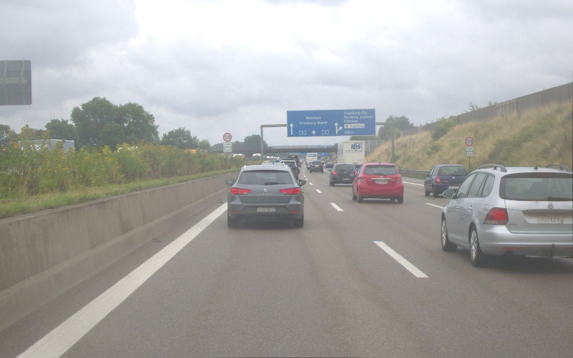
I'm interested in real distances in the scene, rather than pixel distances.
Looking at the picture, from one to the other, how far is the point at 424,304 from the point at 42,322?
4026 mm

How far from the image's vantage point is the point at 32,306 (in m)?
9.85

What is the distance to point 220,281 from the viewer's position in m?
12.8

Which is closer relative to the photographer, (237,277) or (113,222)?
(237,277)

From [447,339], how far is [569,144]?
2510 inches

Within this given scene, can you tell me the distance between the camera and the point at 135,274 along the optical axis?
1363 cm

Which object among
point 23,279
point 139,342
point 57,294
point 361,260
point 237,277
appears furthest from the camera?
point 361,260

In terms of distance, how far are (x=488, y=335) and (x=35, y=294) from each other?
14.2 ft

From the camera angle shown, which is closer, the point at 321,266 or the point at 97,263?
the point at 97,263

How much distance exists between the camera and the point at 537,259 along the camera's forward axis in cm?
1262

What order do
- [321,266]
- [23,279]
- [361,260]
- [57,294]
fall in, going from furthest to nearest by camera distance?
[361,260] > [321,266] > [57,294] > [23,279]

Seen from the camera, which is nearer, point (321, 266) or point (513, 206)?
point (513, 206)

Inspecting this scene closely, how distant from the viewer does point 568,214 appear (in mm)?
12594

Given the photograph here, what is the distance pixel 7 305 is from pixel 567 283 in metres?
7.10

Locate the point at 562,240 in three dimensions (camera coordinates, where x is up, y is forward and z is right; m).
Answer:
(-0.79, 12.59, 3.42)

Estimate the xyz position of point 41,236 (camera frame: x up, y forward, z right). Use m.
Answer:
(-0.64, 10.76, -2.56)

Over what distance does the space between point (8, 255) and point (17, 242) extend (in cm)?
33

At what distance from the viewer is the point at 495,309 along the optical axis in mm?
10644

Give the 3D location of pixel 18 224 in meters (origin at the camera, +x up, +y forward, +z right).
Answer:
(-0.48, 9.93, -2.58)

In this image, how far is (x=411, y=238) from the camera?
65.6ft

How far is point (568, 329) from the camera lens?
9.41m

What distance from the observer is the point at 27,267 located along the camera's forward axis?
393 inches

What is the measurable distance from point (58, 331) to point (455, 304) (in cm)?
422
